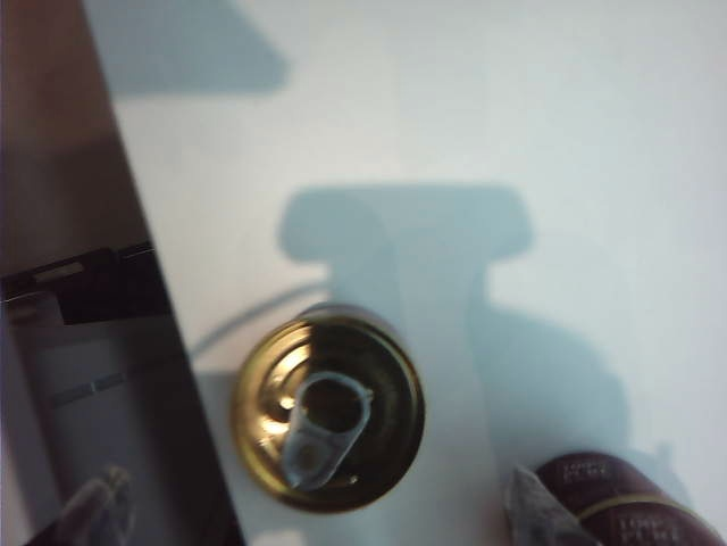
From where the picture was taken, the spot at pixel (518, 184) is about one hundred seventy-five millimetres away.
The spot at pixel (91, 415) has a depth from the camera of three hundred ninety millimetres.
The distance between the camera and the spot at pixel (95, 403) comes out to three hundred ninety-seven millimetres.
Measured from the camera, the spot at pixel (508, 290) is one hundred seventy-six millimetres away.
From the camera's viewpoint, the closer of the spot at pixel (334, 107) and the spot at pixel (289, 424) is the spot at pixel (289, 424).
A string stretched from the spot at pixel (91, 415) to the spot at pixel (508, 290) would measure three hundred forty-nine millimetres.
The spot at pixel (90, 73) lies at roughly one hundred eighty millimetres from the camera.
